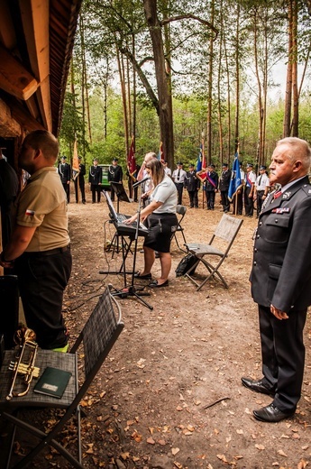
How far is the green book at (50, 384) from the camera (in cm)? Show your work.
Edges: (38, 378), (66, 386)
Real span: about 17.1 cm
Span in pixels = sqrt((66 - 38)^2 + (386 - 378)^2) = 29 px
Focal length: about 330 px
Depth = focal length * real span / span in pixels = 330 * 17.1 / 29 = 194.6 cm
